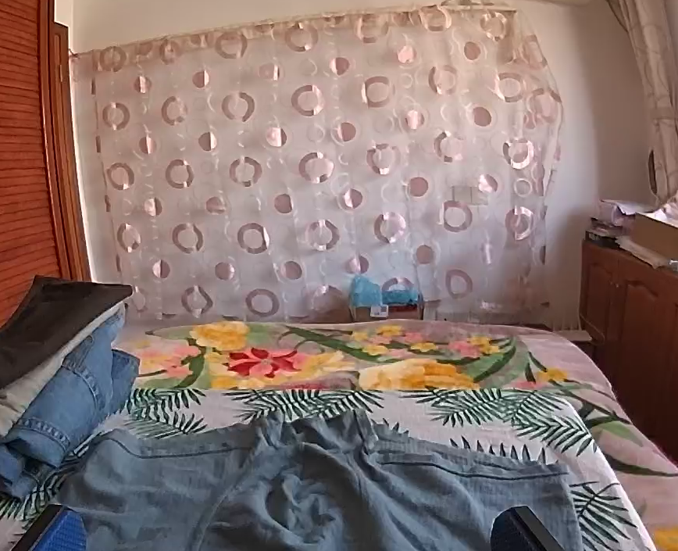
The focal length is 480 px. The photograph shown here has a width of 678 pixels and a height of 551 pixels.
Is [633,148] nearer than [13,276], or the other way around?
[13,276]

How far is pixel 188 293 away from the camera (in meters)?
2.407

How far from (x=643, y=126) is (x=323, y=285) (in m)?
1.840

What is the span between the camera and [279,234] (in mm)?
2343

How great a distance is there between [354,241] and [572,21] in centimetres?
162.9

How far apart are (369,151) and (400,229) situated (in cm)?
38.7

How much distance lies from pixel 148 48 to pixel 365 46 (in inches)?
41.95

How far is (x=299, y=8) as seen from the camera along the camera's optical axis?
2203 mm

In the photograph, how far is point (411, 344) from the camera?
124.8cm

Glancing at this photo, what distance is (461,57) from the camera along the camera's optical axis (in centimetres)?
218.2

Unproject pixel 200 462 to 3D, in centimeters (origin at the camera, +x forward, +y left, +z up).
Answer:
(32.7, 9.8, -13.0)

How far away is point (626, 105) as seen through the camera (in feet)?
6.988

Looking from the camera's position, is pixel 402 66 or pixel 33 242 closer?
pixel 33 242

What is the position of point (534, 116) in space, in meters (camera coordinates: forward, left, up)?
(2.190, -0.927, 0.793)

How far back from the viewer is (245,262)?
7.777 feet

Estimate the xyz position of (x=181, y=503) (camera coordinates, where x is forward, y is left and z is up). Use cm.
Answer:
(27.3, 9.6, -13.7)

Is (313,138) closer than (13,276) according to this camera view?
No

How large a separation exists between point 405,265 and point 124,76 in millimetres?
1695

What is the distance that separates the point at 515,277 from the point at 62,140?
6.439 ft

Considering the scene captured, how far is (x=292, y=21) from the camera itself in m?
2.210

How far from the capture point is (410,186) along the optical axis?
229.1cm
